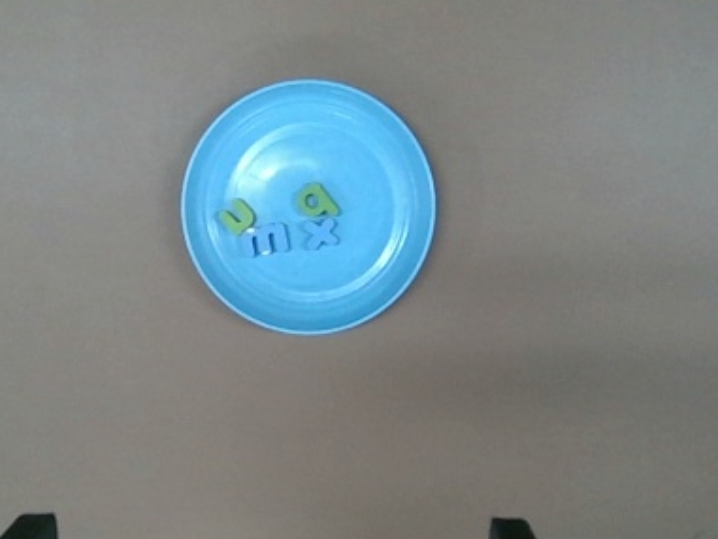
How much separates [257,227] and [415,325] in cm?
15.5

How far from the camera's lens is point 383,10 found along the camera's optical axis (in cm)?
58.4

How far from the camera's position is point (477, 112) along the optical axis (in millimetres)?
598

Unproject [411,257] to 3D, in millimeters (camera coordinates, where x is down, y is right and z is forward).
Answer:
(-9, 41, 587)

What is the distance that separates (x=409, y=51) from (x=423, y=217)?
133 millimetres

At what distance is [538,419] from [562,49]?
30.7 cm

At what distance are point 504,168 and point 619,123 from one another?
10.0 cm

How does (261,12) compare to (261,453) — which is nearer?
(261,12)

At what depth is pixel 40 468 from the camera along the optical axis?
613mm

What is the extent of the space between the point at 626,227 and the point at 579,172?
61mm

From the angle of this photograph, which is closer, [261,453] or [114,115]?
[114,115]

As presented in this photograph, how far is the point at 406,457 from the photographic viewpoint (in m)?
0.631

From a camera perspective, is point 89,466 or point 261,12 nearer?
point 261,12

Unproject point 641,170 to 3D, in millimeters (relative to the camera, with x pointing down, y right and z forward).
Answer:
(-81, 231, 612)

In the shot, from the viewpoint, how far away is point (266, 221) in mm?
592

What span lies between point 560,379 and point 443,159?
0.212 meters

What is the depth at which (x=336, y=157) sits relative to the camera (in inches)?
23.19

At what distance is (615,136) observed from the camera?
60.7 centimetres

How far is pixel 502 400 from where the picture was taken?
629mm

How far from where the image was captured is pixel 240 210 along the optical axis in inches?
23.12

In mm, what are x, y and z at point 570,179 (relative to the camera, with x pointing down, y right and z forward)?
(-73, 172, 609)
